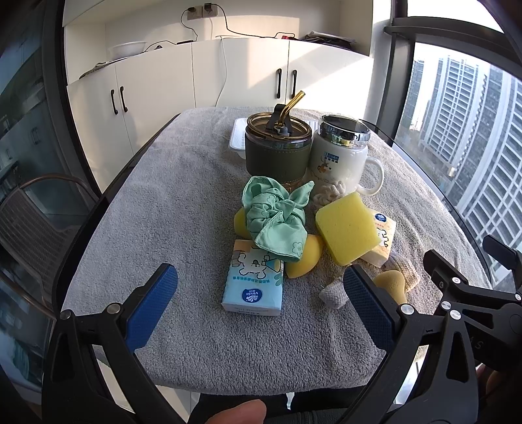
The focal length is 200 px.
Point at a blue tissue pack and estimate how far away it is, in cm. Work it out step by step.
Position in the image: (254, 281)
Edge pixels: (227, 274), (283, 281)
Apparent size = sqrt((283 - 227)^2 + (281 - 274)^2) = 56 px
Physical size: about 5.3 cm
Depth = focal length * physical size / apparent size = 200 * 5.3 / 56 = 18.9 cm
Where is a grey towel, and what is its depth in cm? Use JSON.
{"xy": [182, 211], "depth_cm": 27.6}
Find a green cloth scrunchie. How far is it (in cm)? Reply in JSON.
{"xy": [276, 217], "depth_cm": 17.7}
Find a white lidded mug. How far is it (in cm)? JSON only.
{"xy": [342, 154], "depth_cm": 23.6}
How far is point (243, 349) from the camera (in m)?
0.150
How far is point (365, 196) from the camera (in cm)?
31.4
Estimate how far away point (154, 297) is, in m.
0.080
